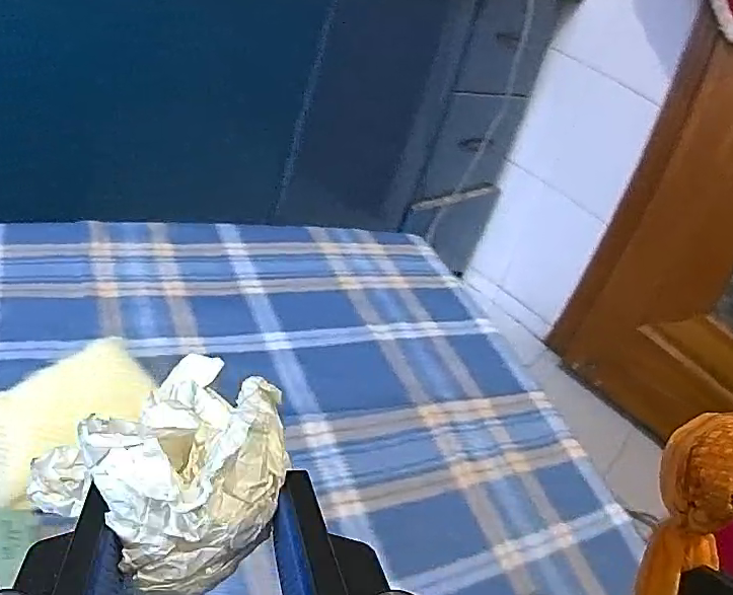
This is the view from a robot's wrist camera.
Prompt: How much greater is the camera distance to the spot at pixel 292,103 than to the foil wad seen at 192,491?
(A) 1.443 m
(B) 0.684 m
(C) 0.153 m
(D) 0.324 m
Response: (B) 0.684 m

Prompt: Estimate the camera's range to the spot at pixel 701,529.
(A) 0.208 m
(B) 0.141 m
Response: (B) 0.141 m

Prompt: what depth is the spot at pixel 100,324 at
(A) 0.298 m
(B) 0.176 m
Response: (A) 0.298 m

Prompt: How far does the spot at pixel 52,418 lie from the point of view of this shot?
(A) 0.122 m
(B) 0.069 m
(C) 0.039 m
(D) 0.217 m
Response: (D) 0.217 m

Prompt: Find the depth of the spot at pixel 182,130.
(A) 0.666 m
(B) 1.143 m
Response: (A) 0.666 m

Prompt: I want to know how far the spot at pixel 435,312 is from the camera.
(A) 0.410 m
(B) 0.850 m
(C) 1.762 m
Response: (A) 0.410 m

